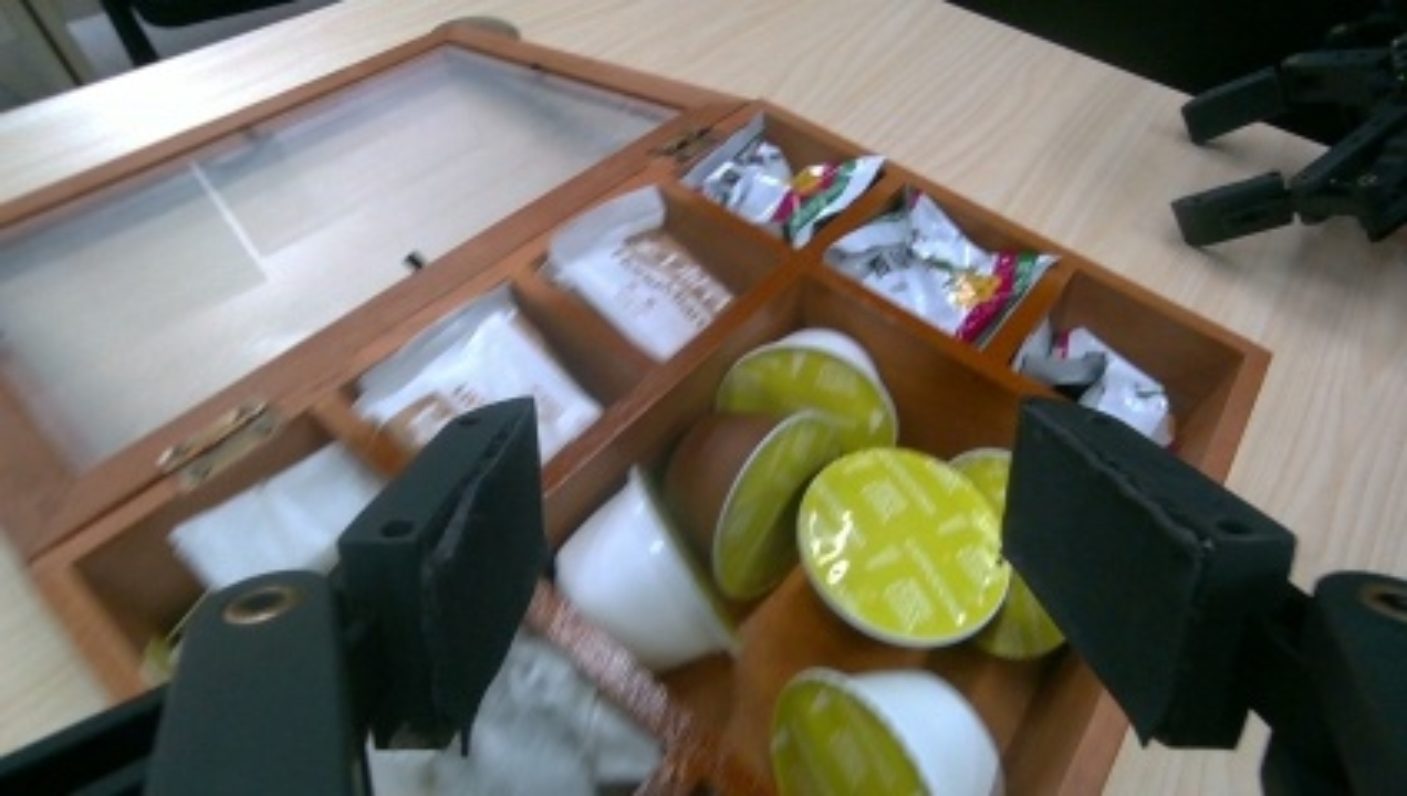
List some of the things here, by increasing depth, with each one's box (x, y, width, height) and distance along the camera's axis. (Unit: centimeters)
white sugar packet: [169, 444, 213, 146], 16.7 cm
white sugar packet: [355, 289, 246, 172], 20.3 cm
white sugar packet: [544, 186, 189, 176], 22.7 cm
wooden box: [0, 27, 1268, 766], 24.2 cm

